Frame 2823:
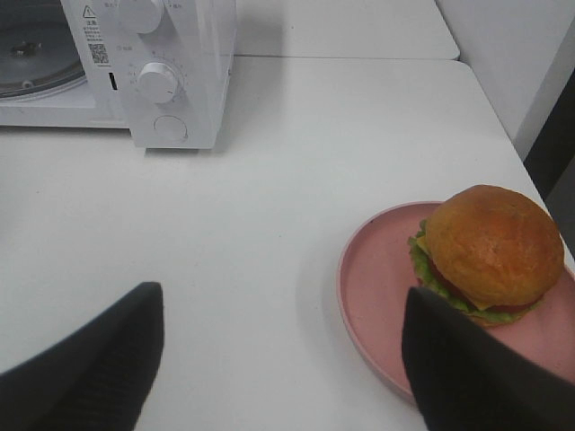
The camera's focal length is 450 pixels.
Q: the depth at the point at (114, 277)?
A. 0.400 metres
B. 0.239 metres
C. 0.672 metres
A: A
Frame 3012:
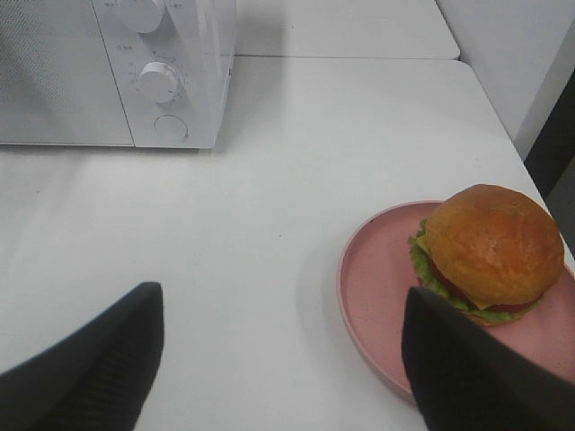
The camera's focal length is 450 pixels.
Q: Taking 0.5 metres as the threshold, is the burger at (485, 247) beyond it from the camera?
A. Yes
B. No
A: B
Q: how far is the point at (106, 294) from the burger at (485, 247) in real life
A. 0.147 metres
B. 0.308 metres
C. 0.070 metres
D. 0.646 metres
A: B
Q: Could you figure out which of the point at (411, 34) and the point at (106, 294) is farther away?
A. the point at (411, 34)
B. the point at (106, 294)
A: A
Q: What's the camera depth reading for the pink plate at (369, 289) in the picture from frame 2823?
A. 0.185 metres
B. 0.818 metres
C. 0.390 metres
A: C
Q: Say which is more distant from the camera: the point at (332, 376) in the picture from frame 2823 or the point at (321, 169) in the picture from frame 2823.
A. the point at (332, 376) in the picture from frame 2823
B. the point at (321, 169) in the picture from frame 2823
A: B
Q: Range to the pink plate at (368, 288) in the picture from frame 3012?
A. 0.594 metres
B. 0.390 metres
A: B
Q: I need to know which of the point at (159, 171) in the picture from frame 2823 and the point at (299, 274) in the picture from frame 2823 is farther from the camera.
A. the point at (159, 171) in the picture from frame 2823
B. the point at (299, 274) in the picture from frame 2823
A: A
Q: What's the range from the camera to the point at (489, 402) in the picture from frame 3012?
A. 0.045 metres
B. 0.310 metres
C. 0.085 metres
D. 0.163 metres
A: C
